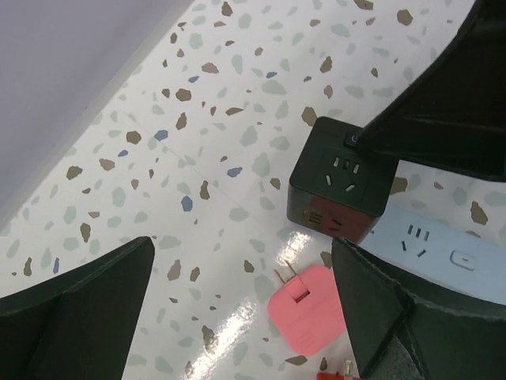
(1) Which of the black cube socket or the pink adapter would a wiper moving upward from the image's bottom border reach sooner?
1. the pink adapter
2. the black cube socket
Solution: 1
(2) Pushing the black cube socket from its right side in the image, would it travel toward the middle or the edge of the photo?
1. the middle
2. the edge
Solution: 1
(3) Horizontally speaking, is the black cube socket between the light-blue power strip and the left edge of the image?
1. yes
2. no
Solution: 1
(4) From the camera's view, which side of the gripper, left or right, is opposite the side the light-blue power strip is on?
1. right
2. left
Solution: 2
